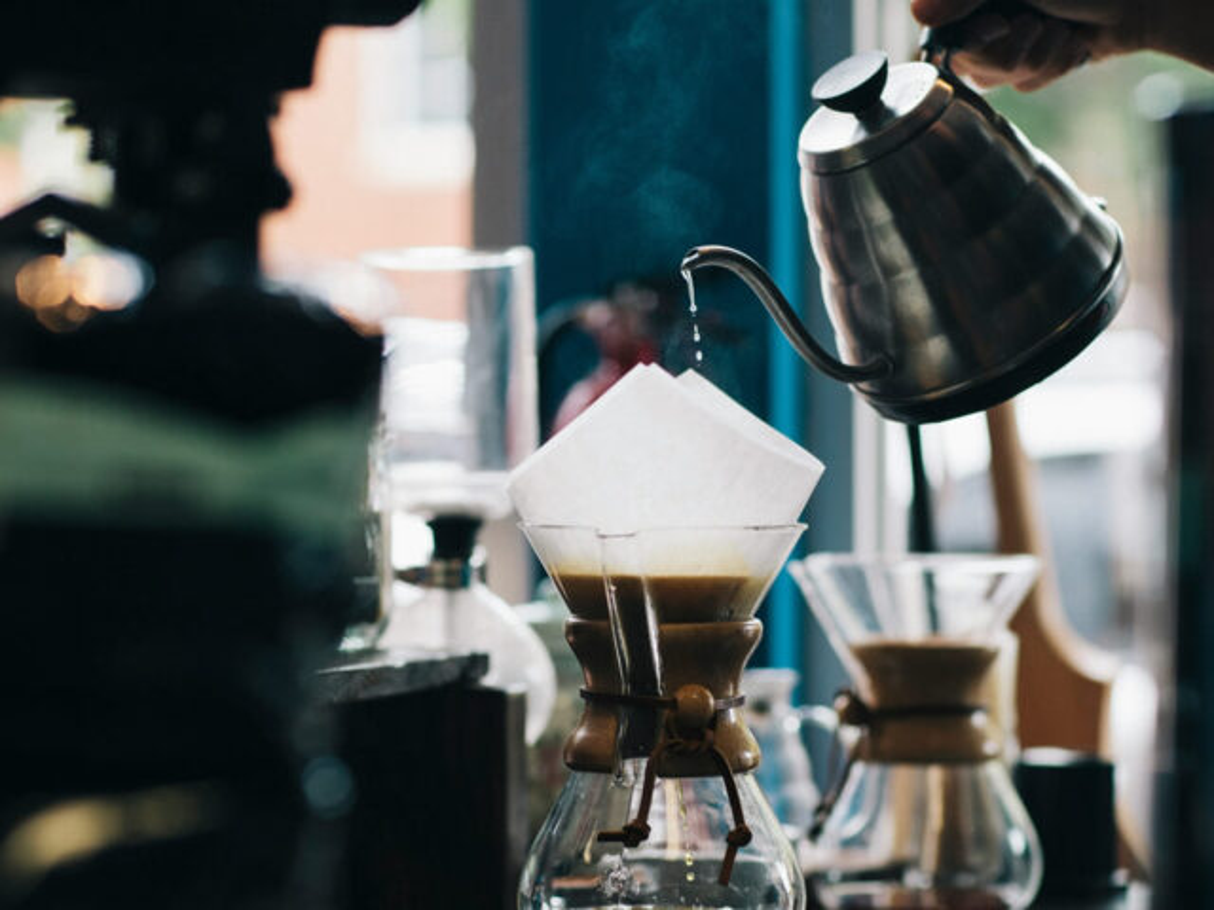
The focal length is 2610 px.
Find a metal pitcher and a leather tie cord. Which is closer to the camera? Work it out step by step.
Metal pitcher: pixel (938, 245), depth ~ 130.4 cm
Leather tie cord: pixel (683, 742), depth ~ 115.7 cm
Comparison: 115.7 < 130.4
Answer: leather tie cord
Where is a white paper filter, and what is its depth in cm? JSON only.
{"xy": [664, 463], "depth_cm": 117.9}
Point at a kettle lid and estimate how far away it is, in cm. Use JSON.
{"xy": [869, 110], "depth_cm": 130.9}
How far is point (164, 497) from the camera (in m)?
0.89
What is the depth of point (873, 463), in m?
2.29
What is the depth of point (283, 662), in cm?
91.4
